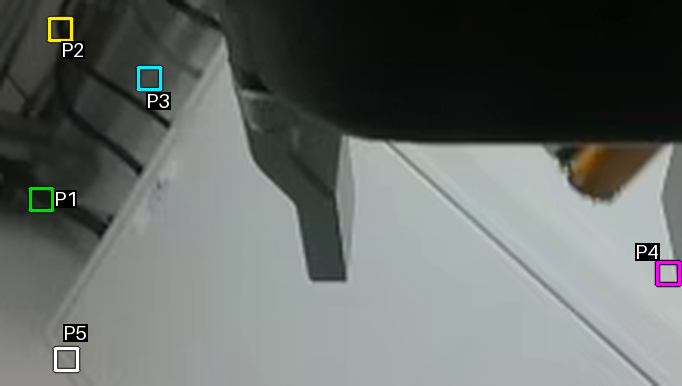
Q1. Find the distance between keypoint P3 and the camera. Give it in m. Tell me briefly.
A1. Approximately 1.96 m.

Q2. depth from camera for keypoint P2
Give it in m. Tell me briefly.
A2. Close to 1.91 m.

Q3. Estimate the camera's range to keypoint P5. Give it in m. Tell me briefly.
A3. Keypoint P5 sits about 1.70 m away.

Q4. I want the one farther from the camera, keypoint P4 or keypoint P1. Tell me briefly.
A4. Keypoint P1, by depth.

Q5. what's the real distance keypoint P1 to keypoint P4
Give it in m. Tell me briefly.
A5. roughly 1.27 m

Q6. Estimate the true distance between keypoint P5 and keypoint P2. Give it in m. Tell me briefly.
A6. I get 0.65 m.

